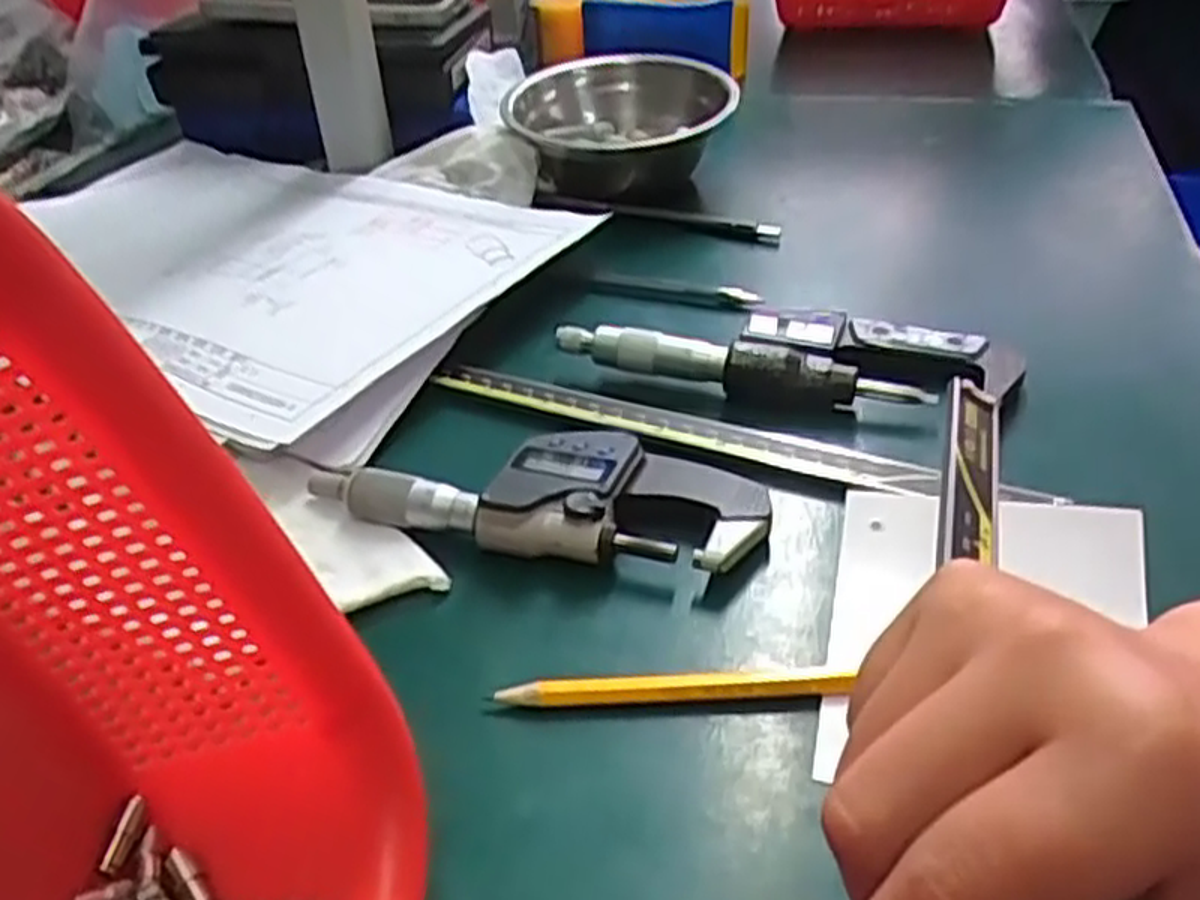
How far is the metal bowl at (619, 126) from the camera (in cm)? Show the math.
Edges: (500, 105), (738, 105)
Actual size ≈ 13.4 cm
Apparent size = 738 - 500 = 238 px
Focal length ≈ 1020 px
Depth = focal length · actual size / apparent size = 1020 · 13.4 / 238 = 57.4 cm
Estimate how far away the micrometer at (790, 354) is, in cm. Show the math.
Edges: (565, 351), (1019, 354)
Actual size ≈ 18.8 cm
Apparent size = √((1019 - 565)² + (354 - 351)²) = 454 px
Depth = focal length · actual size / apparent size = 1020 · 18.8 / 454 = 42.2 cm
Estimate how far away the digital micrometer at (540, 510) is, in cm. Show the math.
Edges: (314, 475), (773, 516)
Actual size ≈ 16.1 cm
Apparent size = √((773 - 314)² + (516 - 475)²) = 461 px
Depth = focal length · actual size / apparent size = 1020 · 16.1 / 461 = 35.6 cm
